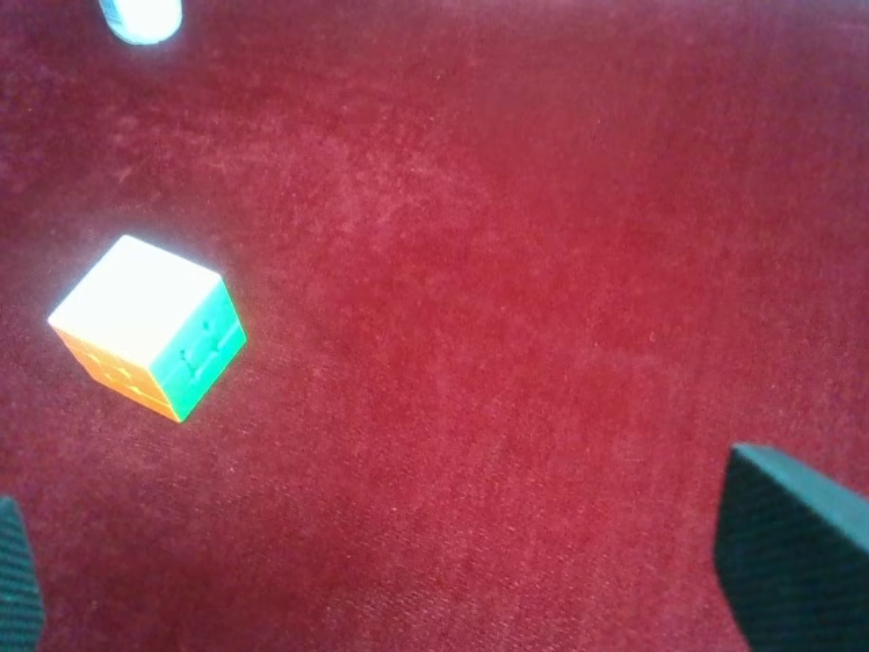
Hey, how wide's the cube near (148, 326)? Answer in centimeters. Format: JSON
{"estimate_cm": 7.8}
